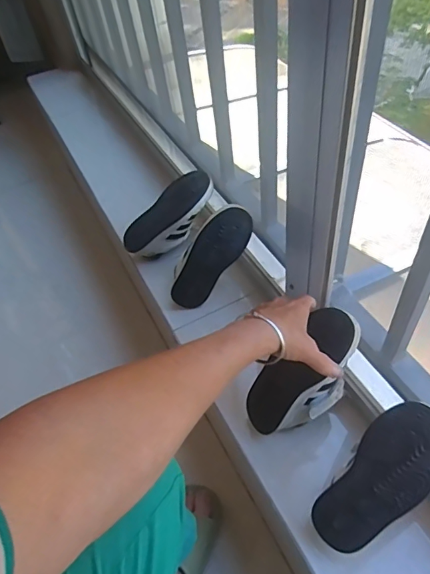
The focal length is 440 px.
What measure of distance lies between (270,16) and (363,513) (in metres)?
0.52

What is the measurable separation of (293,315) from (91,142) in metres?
0.99

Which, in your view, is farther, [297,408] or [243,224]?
[243,224]

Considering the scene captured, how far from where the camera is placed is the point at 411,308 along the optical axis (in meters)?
0.44

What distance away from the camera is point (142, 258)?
0.80 meters

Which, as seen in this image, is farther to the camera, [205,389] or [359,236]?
[359,236]

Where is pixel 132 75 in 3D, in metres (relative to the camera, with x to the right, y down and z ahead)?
(-0.181, -0.465, 0.970)

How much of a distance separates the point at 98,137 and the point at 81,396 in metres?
1.17

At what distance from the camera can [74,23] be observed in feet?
3.88

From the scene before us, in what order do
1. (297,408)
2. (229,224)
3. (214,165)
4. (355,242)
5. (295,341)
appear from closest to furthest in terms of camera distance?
(295,341)
(297,408)
(229,224)
(214,165)
(355,242)

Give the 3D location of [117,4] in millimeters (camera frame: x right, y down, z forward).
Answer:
(-194, -562, 877)

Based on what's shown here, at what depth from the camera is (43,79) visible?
4.322 ft

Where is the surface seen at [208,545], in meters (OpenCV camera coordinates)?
(-0.011, 0.394, 0.671)

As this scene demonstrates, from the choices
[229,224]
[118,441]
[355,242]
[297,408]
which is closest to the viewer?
[118,441]

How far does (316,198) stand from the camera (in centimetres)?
45.4

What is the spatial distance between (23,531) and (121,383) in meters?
0.10

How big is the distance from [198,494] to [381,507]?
0.34 meters

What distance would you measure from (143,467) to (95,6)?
3.667 feet

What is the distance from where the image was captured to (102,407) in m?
0.27

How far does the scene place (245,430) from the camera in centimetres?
58.8

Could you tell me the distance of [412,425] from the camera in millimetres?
440

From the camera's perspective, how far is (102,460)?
25.7 cm

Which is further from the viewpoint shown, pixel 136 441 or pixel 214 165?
pixel 214 165
